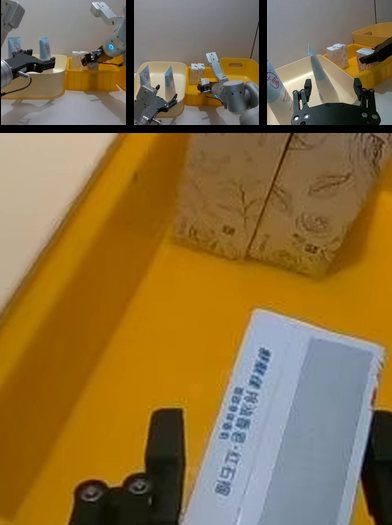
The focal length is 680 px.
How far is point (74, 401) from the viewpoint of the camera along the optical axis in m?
0.26

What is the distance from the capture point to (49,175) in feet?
1.10

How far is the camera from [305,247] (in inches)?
11.13

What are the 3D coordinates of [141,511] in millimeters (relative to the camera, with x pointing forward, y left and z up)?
(148, 11, -39)

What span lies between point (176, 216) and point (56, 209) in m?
0.07

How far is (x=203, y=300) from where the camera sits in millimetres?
294

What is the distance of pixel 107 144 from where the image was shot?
0.24 metres

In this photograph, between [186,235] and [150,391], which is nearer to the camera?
[150,391]

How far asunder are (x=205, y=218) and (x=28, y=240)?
0.285 ft

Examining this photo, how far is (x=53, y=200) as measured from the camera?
1.074 ft

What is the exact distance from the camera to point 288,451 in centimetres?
15.1

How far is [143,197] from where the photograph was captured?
25.7 centimetres

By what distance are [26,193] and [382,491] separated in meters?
0.24

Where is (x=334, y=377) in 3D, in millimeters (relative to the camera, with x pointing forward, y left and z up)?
(161, -33, -12)

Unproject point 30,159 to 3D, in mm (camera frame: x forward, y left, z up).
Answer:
(340, 83, 85)

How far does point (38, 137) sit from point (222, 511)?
0.26 meters

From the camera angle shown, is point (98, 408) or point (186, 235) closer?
point (98, 408)

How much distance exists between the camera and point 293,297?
297 mm

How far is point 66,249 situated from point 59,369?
42 mm

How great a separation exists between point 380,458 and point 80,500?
0.07m
